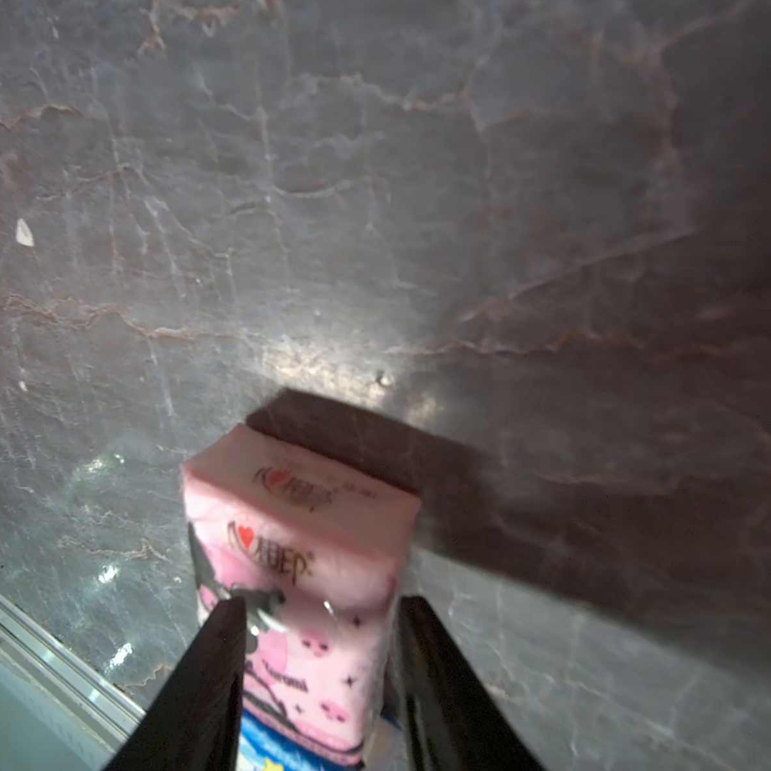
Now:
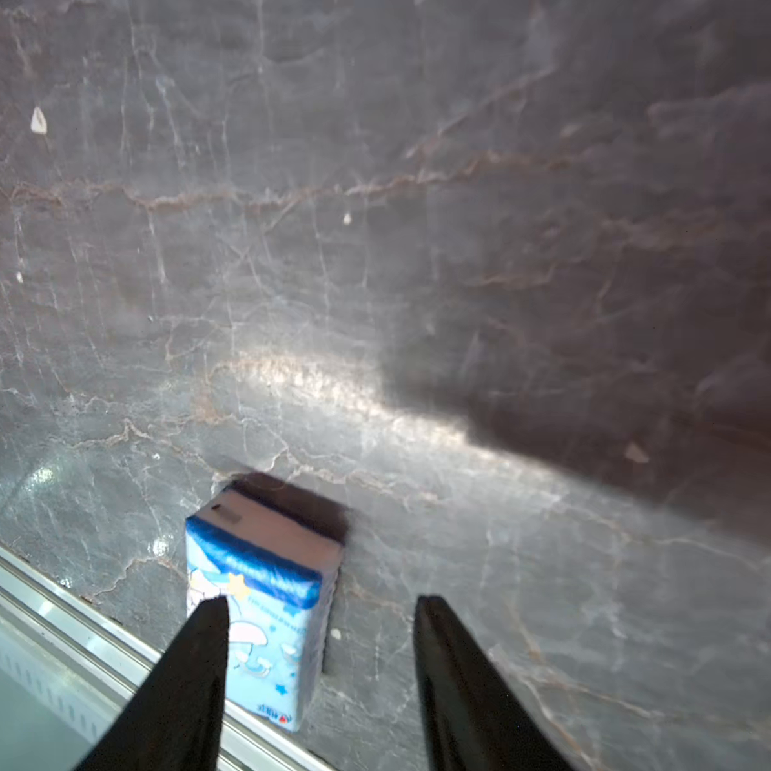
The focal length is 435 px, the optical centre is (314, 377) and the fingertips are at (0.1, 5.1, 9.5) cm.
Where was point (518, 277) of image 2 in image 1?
[623, 481]
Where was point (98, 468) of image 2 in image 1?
[119, 577]
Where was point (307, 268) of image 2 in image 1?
[336, 426]
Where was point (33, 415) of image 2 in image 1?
[50, 515]
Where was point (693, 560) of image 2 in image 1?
out of view
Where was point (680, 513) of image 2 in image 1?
out of view
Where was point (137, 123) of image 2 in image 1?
[129, 245]
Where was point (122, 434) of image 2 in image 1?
[140, 551]
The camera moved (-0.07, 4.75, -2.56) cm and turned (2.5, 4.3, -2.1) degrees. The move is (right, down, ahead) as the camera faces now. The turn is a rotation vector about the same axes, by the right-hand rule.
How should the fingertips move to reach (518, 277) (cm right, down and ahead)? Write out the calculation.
Same point in image 1: (623, 481)
Lens distortion: small
With the camera's turn undone = (623, 481) rotated by (-2.5, -4.3, 2.1) degrees = (575, 506)
Disparity in y = 506 - 277 = 229 px
Pixels from centre = 506 - 377 = 129 px
Depth = (focal length · move down - pixels from centre · move ahead) / disparity = (435 · 4.75 - 129 · (-2.56)) / 229 = (2066.25 - (-330.24)) / 229 = 2396.49 / 229 = 10.5 cm
Right of the camera ≈ 4.9 cm
Down from the camera ≈ -2.2 cm
From the fingertips = (right, down, depth) - fingertips = (4.9, -2.2, 10.5) - (0.1, 5.1, 9.5) = (4.8, -7.3, 1.0) cm
Is that point where the fingertips would close? no
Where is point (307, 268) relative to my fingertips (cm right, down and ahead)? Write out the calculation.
Same point in image 1: (336, 426)
Lens distortion: small
With the camera's turn undone = (336, 426) rotated by (-2.5, -4.3, 2.1) degrees = (301, 445)
Disparity in y = 445 - 268 = 177 px
Pixels from centre = 445 - 377 = 68 px
Depth = (focal length · move down - pixels from centre · move ahead) / disparity = (435 · 4.75 - 68 · (-2.56)) / 177 = (2066.25 - (-174.08)) / 177 = 2240.33 / 177 = 12.7 cm
Right of the camera ≈ -0.2 cm
Down from the camera ≈ -3.0 cm
From the fingertips = (right, down, depth) - fingertips = (-0.2, -3.0, 12.7) - (0.1, 5.1, 9.5) = (-0.3, -8.1, 3.2) cm
Is that point where the fingertips would close? no
